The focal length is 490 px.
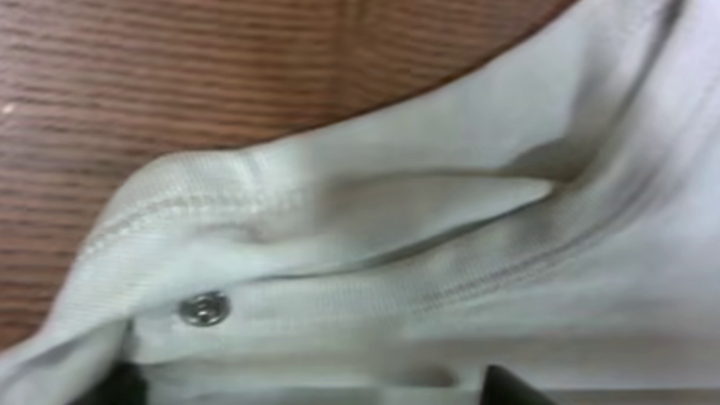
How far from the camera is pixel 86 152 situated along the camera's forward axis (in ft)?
0.275

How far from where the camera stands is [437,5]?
0.097 m

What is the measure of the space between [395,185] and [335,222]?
1.4 cm

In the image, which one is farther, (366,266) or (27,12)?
(366,266)

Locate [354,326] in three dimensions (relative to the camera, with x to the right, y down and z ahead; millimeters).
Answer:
(-1, 26, 103)

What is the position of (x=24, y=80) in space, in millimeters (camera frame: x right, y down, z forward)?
(-57, -21, 79)

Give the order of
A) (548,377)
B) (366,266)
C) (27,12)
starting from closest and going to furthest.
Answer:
(27,12) < (366,266) < (548,377)

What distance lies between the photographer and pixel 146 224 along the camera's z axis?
0.278 feet

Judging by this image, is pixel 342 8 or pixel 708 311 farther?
pixel 708 311

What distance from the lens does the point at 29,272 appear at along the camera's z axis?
0.085 metres

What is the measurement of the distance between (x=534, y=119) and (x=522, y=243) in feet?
0.089

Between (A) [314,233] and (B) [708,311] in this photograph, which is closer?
(A) [314,233]

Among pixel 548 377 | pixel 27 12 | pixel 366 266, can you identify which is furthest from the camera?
pixel 548 377

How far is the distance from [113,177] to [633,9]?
0.111 meters

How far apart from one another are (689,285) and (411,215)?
3.23 inches

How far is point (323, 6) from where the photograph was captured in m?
0.091

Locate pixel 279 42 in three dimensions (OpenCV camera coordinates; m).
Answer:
(-0.015, -0.029, 0.090)

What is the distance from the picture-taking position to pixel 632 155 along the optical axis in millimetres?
115

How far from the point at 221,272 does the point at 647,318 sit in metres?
0.108

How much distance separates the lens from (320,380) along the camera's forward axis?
0.104m

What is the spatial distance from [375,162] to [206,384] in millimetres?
57

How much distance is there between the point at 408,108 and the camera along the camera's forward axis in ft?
0.323

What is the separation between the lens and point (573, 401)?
129mm
